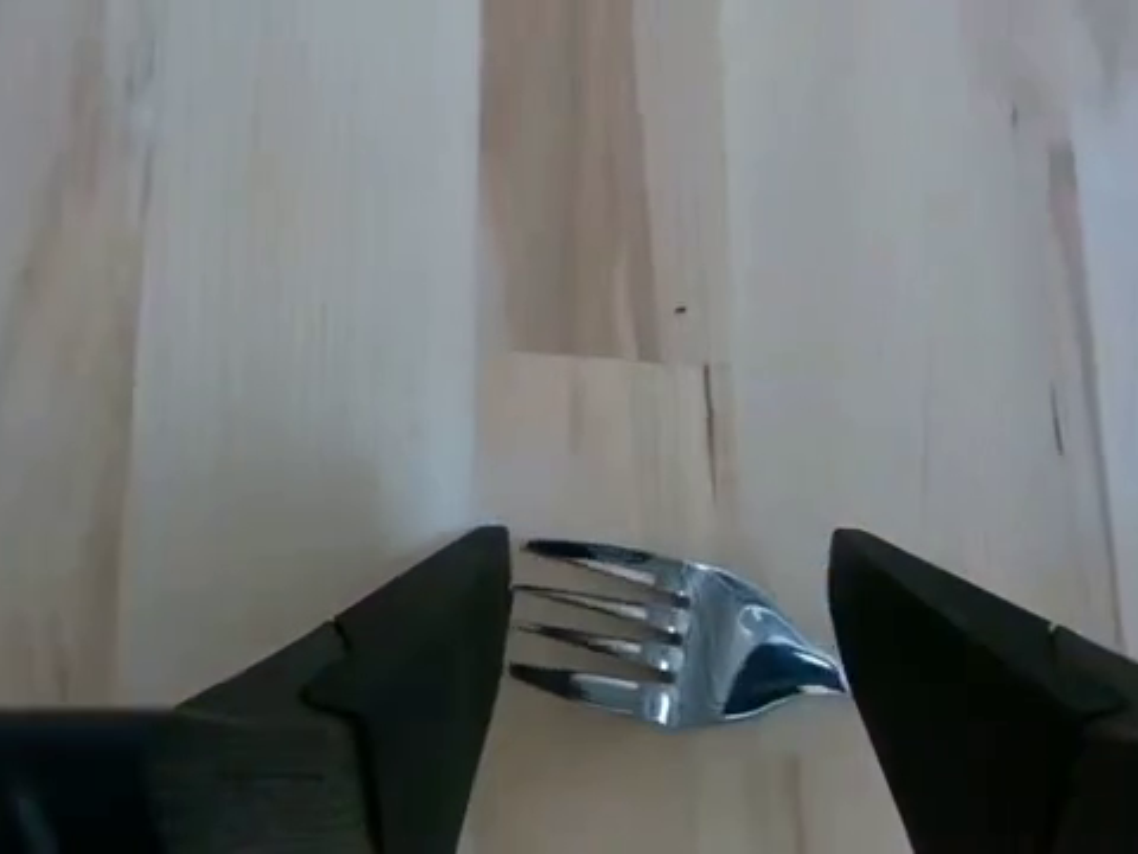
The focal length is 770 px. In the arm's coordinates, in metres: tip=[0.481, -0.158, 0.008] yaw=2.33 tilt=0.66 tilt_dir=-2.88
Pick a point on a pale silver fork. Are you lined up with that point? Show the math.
Pale silver fork: at (665, 646)
Where the gripper would land if lowered vertically: (659, 562)
Offset right in the image ≈ 0.001 m
Offset up in the image ≈ -0.012 m
Image right, in the arm's axes = (cos(yaw), sin(yaw)) = (cos(2.33), sin(2.33)) = (-0.688, 0.725)
Image up, in the arm's axes = (-sin(yaw), cos(yaw)) = (-0.725, -0.688)
Move = offset right * image right + offset up * image up = 0.001 * (-0.688, 0.725) + (-0.012) * (-0.725, -0.688) = (0.008, 0.009) m
Target = tip + move = (0.481, -0.158) + (0.008, 0.009) = (0.489, -0.149) m
Length of the move = sqrt(0.008^2 + 0.009^2) = 0.012 m
Lined up (within 0.02 m)? 0.012 < 0.02, so yes
